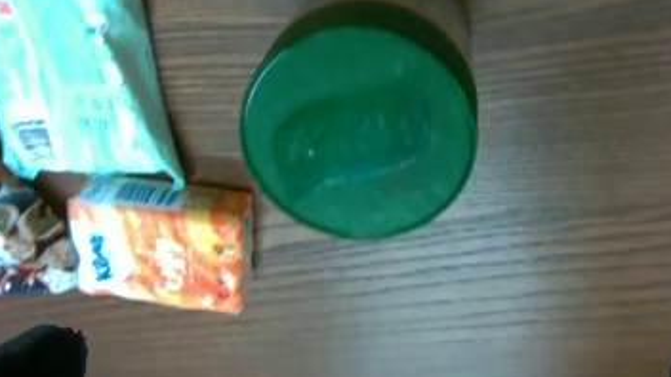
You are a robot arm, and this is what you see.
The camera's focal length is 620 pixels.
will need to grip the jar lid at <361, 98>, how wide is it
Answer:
Roughly 6.3 centimeters.
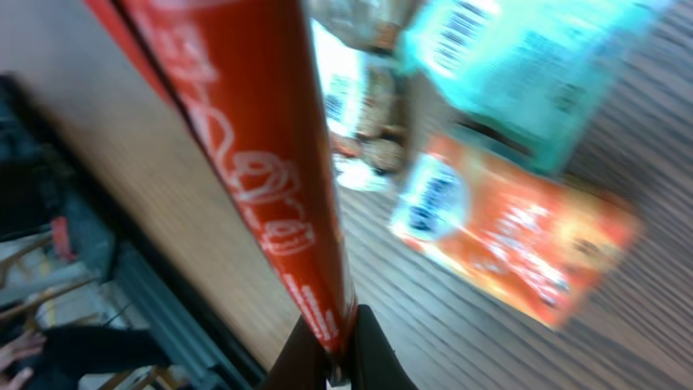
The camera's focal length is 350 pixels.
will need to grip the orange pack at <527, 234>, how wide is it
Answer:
Roughly 5.0 centimeters.
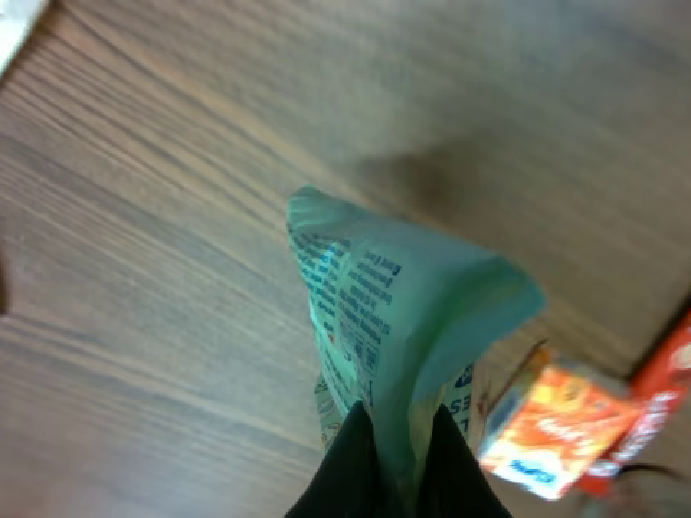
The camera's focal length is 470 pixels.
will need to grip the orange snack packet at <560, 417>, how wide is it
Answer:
Roughly 6.4 centimeters.
